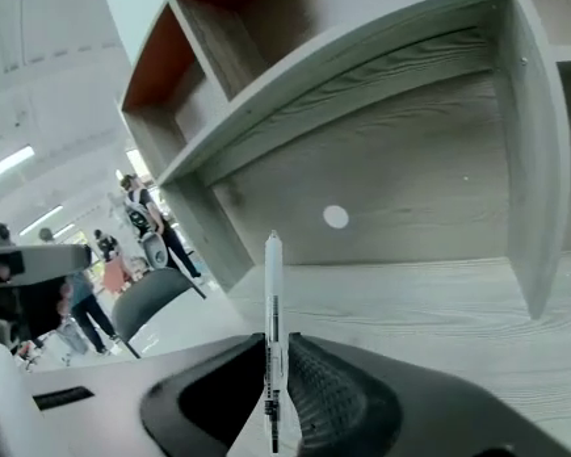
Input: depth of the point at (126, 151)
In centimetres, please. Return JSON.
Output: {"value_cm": 317.4}
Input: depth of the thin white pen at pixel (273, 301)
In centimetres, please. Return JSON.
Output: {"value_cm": 11.5}
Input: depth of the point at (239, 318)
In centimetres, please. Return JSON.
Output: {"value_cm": 40.7}
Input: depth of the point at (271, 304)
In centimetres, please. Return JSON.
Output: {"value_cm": 11.4}
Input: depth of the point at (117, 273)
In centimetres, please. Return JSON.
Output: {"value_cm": 318.4}
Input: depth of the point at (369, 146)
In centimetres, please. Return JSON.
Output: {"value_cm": 27.9}
